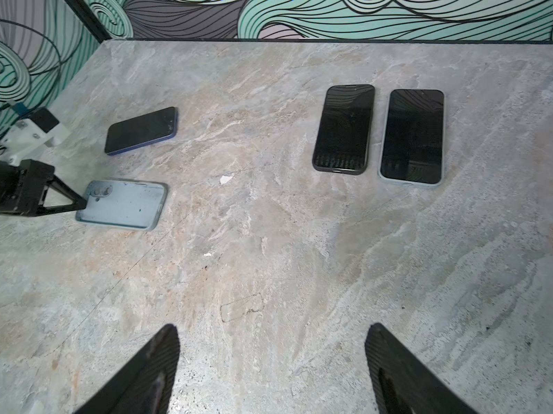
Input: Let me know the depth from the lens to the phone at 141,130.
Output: 443 mm
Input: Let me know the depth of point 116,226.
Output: 373 mm
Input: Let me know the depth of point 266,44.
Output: 482 mm
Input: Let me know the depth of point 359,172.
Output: 320 mm
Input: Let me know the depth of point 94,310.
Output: 322 mm
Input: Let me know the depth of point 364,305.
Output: 260 mm
